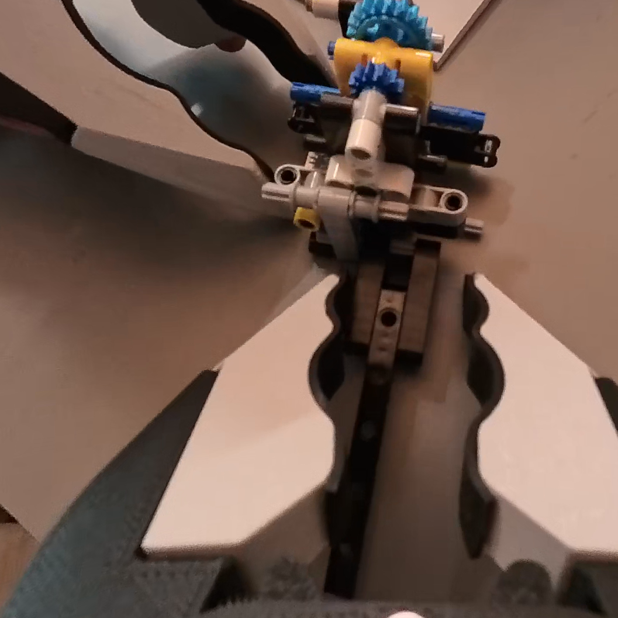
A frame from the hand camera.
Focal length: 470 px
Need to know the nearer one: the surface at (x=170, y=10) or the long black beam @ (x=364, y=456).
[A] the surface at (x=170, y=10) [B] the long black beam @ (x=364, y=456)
[B] the long black beam @ (x=364, y=456)
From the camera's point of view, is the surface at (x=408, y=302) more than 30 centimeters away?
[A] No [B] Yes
[A] No
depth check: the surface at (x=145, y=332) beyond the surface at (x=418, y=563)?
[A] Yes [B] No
[A] Yes
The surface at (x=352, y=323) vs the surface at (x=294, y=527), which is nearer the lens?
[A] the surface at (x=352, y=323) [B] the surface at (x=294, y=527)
[B] the surface at (x=294, y=527)
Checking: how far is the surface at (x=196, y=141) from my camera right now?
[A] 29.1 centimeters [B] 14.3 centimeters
[B] 14.3 centimeters
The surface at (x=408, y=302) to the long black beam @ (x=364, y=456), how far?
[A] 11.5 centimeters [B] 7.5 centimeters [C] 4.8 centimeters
[C] 4.8 centimeters
